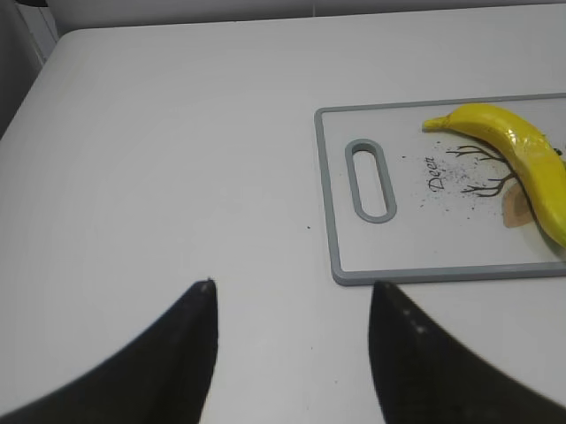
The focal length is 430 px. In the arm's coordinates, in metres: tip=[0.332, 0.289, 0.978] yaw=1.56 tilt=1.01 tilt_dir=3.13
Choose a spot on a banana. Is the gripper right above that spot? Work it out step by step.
Banana: pixel (533, 159)
Going straight down, the gripper lands: below the picture
Error right in the picture ≈ 0.226 m
Error up in the picture ≈ 0.229 m
Picture right, in the arm's axes = (cos(yaw), sin(yaw)) = (cos(1.56), sin(1.56)) = (0.011, 1.000)
Picture up, in the arm's axes = (-sin(yaw), cos(yaw)) = (-1.000, 0.011)
Move = error right × picture right + error up × picture up = 0.226 × (0.011, 1.000) + 0.229 × (-1.000, 0.011) = (-0.227, 0.229) m
Target = tip + move = (0.332, 0.289) + (-0.227, 0.229) = (0.105, 0.518) m
Length of the move = √((-0.227)² + 0.229²) = 0.322 m
Lined up (within 0.02 m)? 0.322 ≥ 0.02, so no
